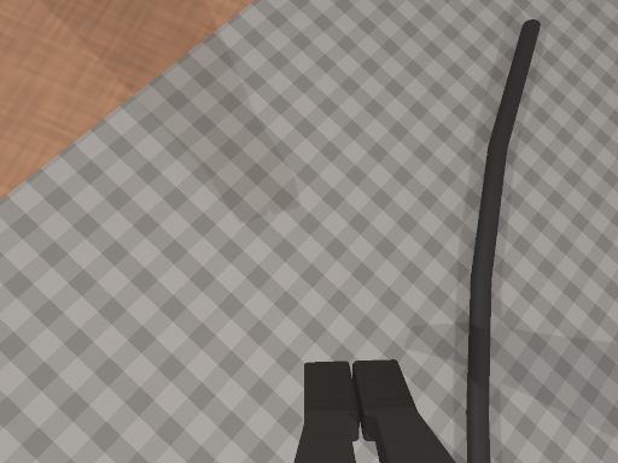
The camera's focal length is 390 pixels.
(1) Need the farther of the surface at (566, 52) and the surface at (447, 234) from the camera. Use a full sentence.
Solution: For the surface at (566, 52) versus the surface at (447, 234), the deeper object is the surface at (566, 52).
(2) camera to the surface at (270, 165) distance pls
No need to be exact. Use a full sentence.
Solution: The camera is separated from the surface at (270, 165) by 13 centimetres.
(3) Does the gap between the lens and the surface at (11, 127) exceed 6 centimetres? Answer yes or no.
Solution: Yes.
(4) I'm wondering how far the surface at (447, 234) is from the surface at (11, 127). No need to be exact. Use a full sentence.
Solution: The distance separating the surface at (11, 127) and the surface at (447, 234) is roughly 15 centimetres.
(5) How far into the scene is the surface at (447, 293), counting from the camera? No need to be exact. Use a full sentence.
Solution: By my estimate, the surface at (447, 293) is 13 centimetres from the camera.
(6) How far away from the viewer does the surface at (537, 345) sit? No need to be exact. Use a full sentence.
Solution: From the viewpoint of this photo, the surface at (537, 345) is 13 centimetres away.
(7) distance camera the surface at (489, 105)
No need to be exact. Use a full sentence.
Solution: The distance between the lens and the surface at (489, 105) is 15 centimetres.
